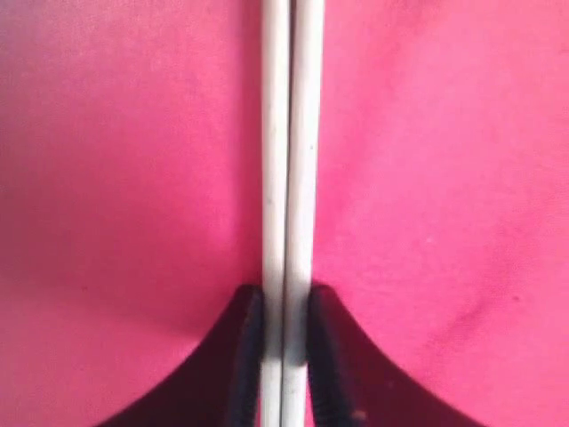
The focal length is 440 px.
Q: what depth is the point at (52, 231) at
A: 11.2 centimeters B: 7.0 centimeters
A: A
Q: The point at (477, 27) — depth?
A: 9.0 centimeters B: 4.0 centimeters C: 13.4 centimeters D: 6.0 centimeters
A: A
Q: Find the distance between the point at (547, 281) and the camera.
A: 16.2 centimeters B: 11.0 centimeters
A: B
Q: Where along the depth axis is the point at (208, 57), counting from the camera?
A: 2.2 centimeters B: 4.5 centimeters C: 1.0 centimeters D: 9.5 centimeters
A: D
